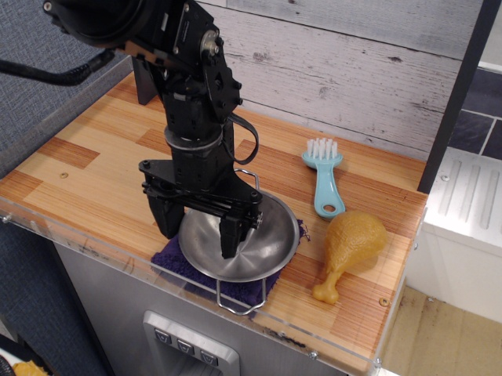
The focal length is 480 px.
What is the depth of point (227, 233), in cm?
36.0
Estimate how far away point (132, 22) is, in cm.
20.6
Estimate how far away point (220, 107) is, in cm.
30.7
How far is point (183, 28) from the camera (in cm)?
24.9
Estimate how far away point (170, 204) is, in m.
0.386
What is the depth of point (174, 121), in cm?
31.6
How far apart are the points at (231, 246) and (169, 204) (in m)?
0.062
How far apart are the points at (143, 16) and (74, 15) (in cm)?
3.1
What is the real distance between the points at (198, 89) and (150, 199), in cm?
11.2
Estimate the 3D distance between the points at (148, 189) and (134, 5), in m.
0.191
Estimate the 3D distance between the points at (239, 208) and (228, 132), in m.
0.057
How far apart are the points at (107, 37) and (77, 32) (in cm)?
1.5
